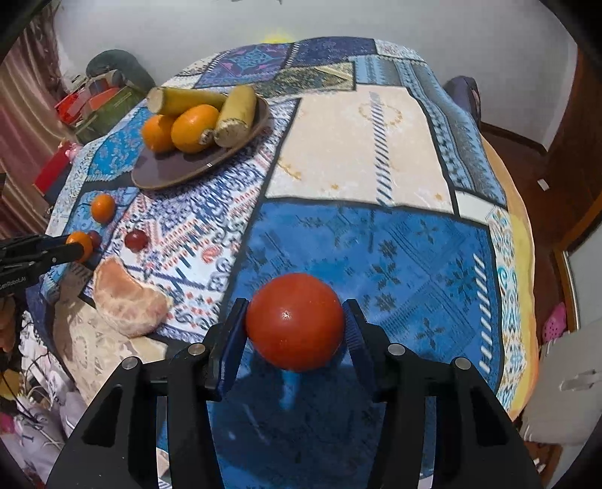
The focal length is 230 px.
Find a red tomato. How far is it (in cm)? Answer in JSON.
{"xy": [295, 321], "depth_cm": 9.6}
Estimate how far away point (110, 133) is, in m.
0.385
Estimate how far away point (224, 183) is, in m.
0.207
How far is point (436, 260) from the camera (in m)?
0.145
